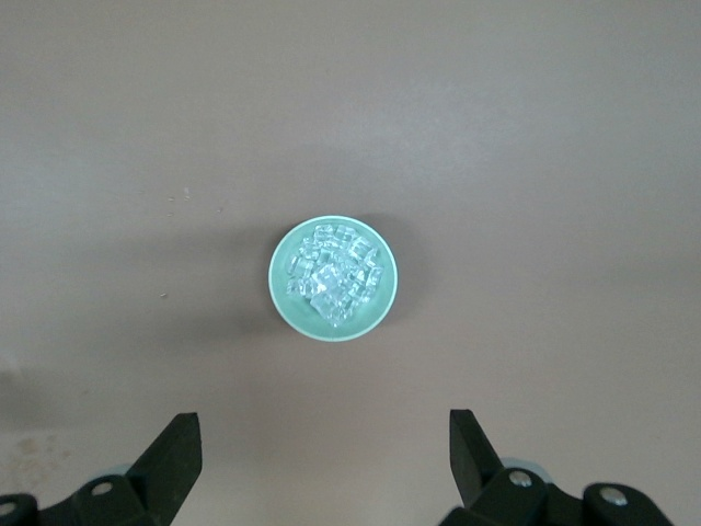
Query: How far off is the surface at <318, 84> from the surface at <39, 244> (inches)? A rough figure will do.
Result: 15
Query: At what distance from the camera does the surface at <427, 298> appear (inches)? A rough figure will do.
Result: 20
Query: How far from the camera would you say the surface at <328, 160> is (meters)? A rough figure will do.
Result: 0.47
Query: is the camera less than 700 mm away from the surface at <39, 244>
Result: Yes
